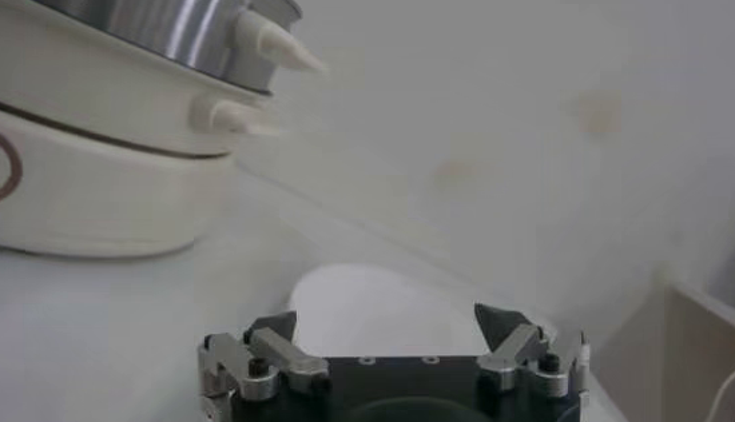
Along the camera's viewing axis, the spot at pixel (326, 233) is 23in out.
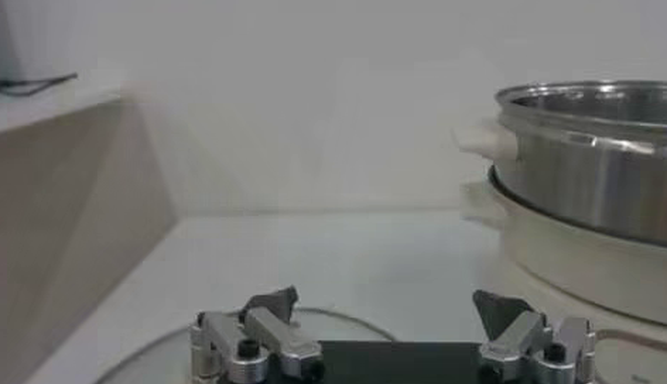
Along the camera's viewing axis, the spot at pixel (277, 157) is 28in out.
